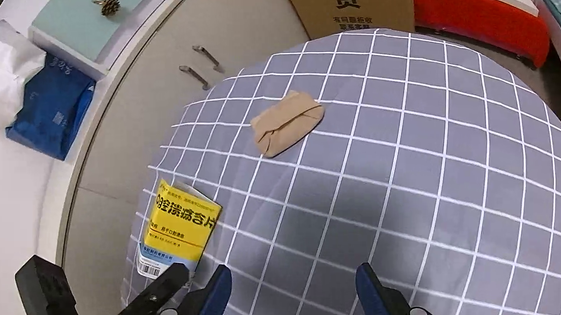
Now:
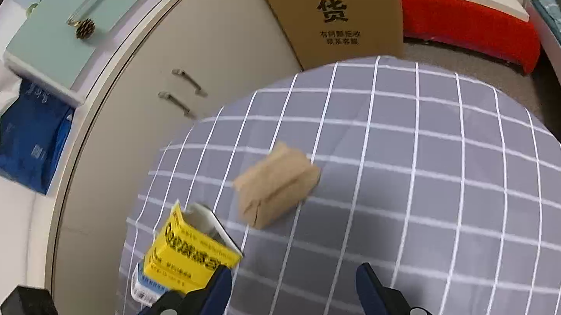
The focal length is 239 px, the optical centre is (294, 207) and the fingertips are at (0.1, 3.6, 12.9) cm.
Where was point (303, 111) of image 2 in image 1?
[312, 69]
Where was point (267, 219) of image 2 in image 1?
[279, 146]
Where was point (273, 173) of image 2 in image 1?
[285, 110]
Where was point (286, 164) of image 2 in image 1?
[297, 103]
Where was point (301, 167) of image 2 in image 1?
[309, 105]
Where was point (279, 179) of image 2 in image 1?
[290, 114]
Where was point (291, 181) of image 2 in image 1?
[300, 114]
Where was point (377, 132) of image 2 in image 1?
[373, 82]
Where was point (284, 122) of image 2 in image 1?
[296, 76]
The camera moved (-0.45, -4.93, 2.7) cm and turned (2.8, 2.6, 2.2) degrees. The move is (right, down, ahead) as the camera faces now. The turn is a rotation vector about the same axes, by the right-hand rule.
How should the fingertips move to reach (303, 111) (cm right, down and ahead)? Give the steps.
Match in image 1: (312, 69)
Lens distortion: too large to triangulate
Depth by eye: about 19.4 cm
Right of the camera: about 0.8 cm
Down from the camera: about -8.3 cm
Offset = (right, down, depth) - fingertips = (0.8, -8.3, 19.4) - (0.1, 3.6, 12.9) = (0.7, -11.9, 6.5) cm
Between the fingers? no
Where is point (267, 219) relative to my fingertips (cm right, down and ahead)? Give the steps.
Match in image 1: (279, 146)
Lens distortion: small
Without the rotation = (279, 146) rotated by (-2.8, -2.6, -2.2) degrees = (266, 159)
Shift in y = 159 - 219 = -60 px
Pixels from centre = 159 - 207 = -48 px
Depth = (focal length * move down - pixels from centre * move ahead) / shift = (239 * (-4.93) - (-48) * 2.7) / (-60) = (-1178.27 - (-129.6)) / (-60) = -1048.67 / (-60) = 17.5 cm
Right of the camera = (x - centre x) * depth / focal length = (267 - 294) * 17.5 / 239 = -2.0 cm
Down from the camera = (y - centre y) * depth / focal length = (219 - 207) * 17.5 / 239 = 0.9 cm
Offset = (right, down, depth) - fingertips = (-2.0, 0.9, 17.5) - (0.1, 3.6, 12.9) = (-2.1, -2.7, 4.6) cm
Between the fingers? no
